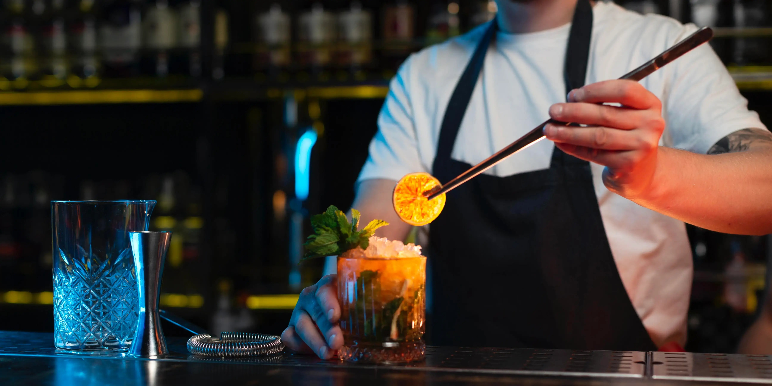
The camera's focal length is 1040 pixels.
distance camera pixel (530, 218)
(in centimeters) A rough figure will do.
132 cm, roughly.
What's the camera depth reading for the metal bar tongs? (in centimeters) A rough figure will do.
Close to 92 cm.
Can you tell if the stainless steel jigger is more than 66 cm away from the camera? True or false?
True
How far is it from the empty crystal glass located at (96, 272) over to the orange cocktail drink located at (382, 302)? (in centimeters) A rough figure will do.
Straight line: 29 cm.
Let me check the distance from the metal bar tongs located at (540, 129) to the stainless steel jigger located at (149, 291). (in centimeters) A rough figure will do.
Best guess: 40 cm.
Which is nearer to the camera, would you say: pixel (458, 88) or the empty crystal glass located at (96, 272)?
The empty crystal glass located at (96, 272) is closer.
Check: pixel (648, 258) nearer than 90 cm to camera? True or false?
False
